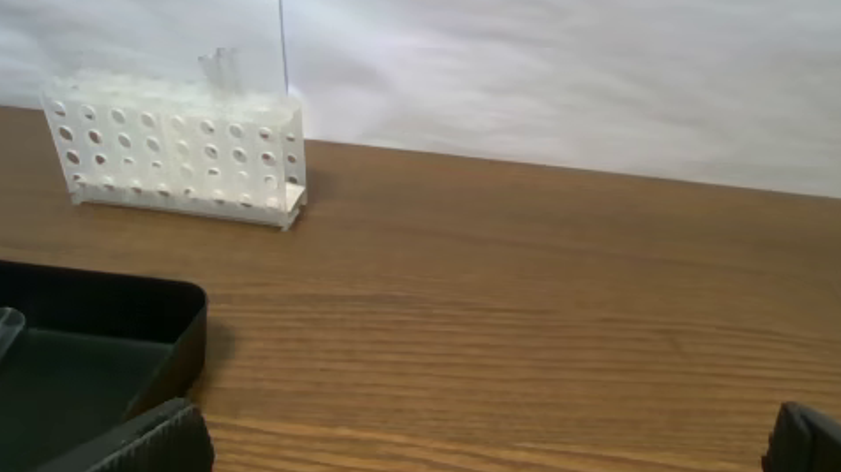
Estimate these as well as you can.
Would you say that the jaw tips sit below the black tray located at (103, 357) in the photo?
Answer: Yes
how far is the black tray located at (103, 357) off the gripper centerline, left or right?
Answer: Left by 0.223m
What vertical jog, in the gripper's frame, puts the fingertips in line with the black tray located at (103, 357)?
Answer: Down by 0.132m
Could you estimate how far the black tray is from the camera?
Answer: ~0.329m
